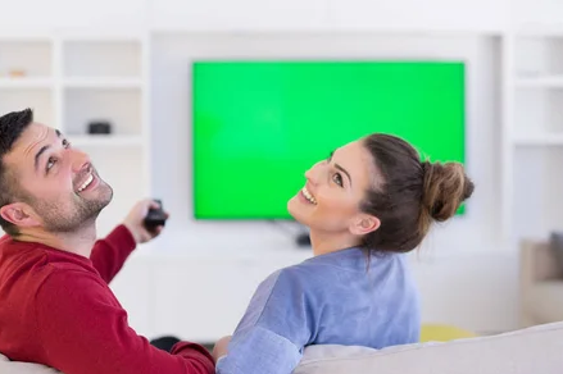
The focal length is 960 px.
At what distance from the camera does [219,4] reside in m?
5.56

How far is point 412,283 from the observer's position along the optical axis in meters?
2.06

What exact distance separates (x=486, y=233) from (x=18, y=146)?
15.4 ft

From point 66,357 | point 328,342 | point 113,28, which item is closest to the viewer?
point 66,357

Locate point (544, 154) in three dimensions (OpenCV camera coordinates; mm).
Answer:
(1648, -205, 6036)

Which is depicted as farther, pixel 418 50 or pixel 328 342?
pixel 418 50

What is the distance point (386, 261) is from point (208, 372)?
21.0 inches

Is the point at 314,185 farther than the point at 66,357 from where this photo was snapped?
Yes

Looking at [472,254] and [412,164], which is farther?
[472,254]

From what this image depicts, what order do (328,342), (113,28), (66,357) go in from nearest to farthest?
(66,357), (328,342), (113,28)

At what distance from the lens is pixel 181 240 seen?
5.89 m

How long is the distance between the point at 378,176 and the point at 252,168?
12.6 ft

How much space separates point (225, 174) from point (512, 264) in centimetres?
178

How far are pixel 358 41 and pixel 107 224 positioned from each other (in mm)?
1903

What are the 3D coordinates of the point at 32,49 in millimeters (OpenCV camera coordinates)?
(-1502, -832, 5751)

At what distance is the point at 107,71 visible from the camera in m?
5.78

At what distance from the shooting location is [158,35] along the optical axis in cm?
576

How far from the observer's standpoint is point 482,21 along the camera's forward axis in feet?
18.6

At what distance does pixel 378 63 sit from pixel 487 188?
104 cm

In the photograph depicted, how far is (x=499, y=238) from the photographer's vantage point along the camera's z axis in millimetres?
5866

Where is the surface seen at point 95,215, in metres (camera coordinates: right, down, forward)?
(-0.35, 0.05, 1.80)

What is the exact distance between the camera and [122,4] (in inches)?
217

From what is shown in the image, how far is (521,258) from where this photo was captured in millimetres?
4967
